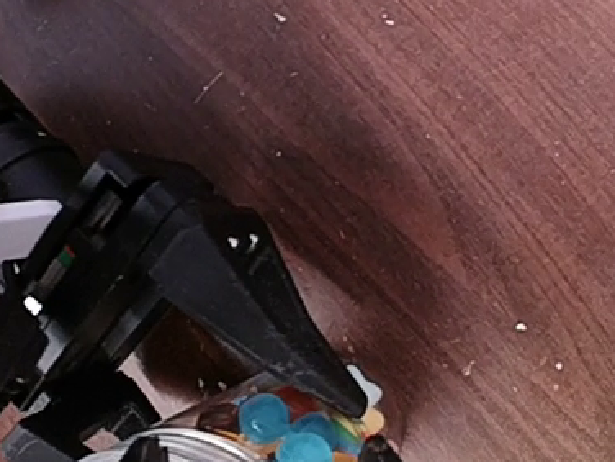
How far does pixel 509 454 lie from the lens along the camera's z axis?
0.638 feet

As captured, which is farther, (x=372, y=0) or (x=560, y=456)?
(x=372, y=0)

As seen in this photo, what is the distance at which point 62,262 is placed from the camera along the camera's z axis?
0.147 m

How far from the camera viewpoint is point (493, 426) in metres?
0.197

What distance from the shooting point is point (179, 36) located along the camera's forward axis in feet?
0.787

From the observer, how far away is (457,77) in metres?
0.206

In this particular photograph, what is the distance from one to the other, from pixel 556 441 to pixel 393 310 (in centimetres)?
8.4

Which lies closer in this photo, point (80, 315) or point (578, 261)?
point (80, 315)

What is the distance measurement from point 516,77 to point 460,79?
2.2 cm

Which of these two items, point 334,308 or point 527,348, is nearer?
point 527,348

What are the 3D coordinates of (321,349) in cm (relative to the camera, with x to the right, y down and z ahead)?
(0.4, 3.4, 15.9)

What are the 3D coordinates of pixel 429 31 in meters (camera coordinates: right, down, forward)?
(0.050, -0.078, 0.210)

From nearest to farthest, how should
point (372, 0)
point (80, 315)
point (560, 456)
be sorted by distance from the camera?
point (80, 315) → point (560, 456) → point (372, 0)

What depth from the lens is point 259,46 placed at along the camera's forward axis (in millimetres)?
229

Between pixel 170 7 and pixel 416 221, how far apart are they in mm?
150

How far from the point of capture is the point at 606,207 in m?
0.189

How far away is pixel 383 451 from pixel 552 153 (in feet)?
0.485

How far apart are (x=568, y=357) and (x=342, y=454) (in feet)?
0.315

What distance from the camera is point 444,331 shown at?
0.204 metres

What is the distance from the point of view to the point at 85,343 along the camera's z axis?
15.8cm

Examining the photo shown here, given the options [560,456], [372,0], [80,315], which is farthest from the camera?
[372,0]

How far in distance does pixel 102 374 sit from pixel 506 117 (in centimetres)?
17.5

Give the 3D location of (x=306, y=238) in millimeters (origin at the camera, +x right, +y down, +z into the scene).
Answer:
(0, 3, 220)
